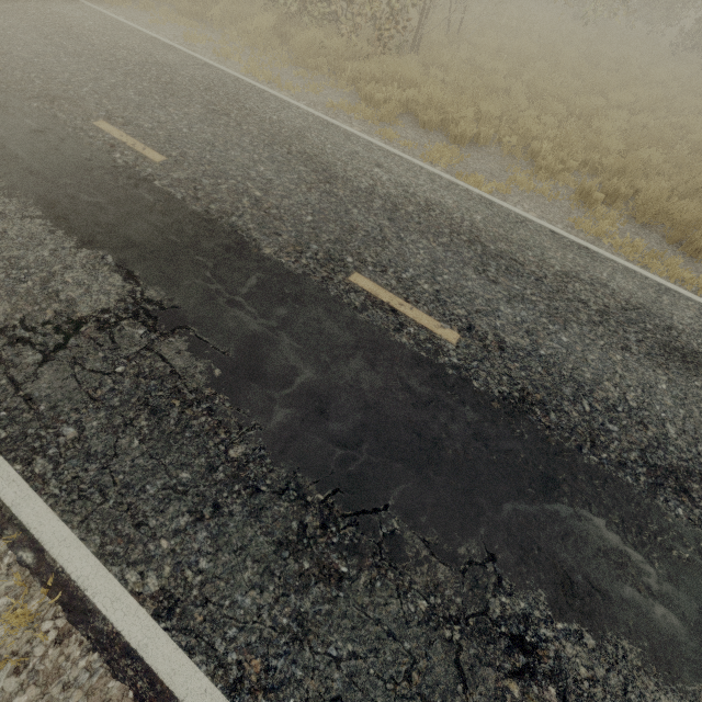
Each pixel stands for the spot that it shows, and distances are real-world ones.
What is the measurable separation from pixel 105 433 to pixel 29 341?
1307 millimetres

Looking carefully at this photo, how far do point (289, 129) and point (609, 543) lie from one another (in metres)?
7.52

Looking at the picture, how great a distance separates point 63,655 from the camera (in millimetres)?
2264

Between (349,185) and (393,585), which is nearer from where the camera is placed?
(393,585)

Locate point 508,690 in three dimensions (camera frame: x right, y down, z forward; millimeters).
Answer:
(1057, 2280, 2357)

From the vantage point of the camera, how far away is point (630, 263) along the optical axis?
578 cm

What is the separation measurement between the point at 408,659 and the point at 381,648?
20 cm

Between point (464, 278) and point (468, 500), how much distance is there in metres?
2.88

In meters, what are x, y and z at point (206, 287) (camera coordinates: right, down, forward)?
(-1.62, -0.71, 3.94)

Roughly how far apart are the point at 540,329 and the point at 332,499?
326 centimetres

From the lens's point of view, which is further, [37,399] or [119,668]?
[37,399]

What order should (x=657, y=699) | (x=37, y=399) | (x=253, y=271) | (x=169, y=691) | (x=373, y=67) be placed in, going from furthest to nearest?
(x=373, y=67), (x=253, y=271), (x=37, y=399), (x=657, y=699), (x=169, y=691)

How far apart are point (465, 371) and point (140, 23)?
40.2 feet

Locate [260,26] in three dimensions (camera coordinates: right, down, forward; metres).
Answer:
(-2.29, -8.20, 8.88)

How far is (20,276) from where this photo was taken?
146 inches

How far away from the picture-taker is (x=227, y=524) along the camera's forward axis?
2686 mm

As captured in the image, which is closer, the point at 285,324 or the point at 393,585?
the point at 393,585

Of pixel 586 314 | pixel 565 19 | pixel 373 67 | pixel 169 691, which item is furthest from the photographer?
pixel 565 19

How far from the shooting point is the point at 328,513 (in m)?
2.81

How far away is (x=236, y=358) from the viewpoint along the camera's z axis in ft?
11.5

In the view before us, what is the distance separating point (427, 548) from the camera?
2.77 m

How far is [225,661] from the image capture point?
7.45 feet

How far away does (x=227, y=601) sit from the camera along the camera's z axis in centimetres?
244
